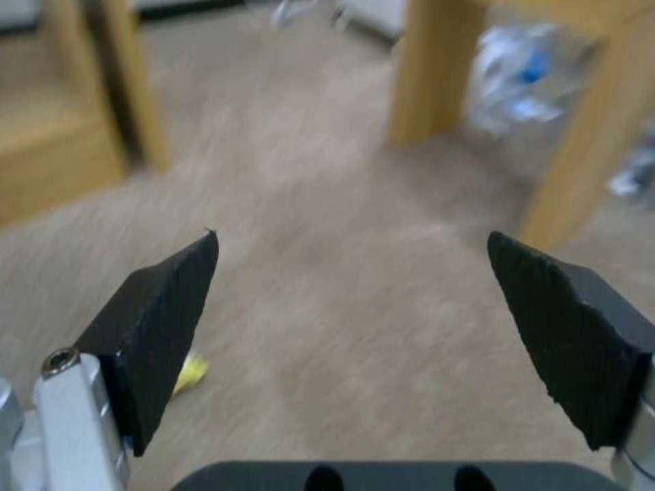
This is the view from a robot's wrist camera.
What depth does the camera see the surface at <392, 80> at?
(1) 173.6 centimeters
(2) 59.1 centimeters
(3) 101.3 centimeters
(3)

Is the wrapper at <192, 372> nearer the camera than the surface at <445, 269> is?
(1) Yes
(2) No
(1)

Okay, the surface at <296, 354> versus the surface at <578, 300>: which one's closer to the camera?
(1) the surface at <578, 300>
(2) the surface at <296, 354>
(1)

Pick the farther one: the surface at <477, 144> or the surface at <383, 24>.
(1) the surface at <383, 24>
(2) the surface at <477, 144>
(1)

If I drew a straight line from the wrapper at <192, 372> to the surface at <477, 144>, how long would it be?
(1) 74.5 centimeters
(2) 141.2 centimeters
(1)

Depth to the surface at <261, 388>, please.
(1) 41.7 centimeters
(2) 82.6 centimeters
(1)

